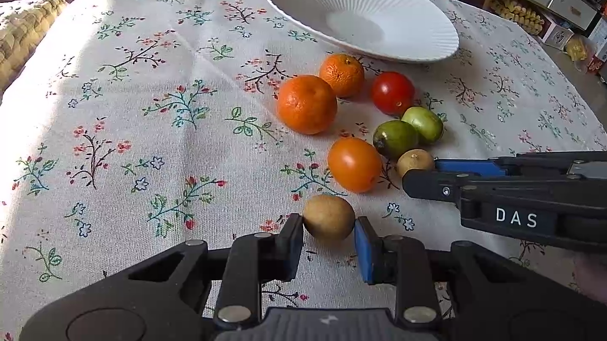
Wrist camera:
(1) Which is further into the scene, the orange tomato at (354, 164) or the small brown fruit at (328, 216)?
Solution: the orange tomato
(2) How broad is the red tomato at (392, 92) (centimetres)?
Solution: about 3.5 centimetres
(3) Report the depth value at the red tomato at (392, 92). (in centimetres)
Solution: about 23.7 centimetres
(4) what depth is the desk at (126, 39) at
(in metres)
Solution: about 0.236 metres
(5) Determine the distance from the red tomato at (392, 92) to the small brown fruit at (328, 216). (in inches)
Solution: about 5.0 inches
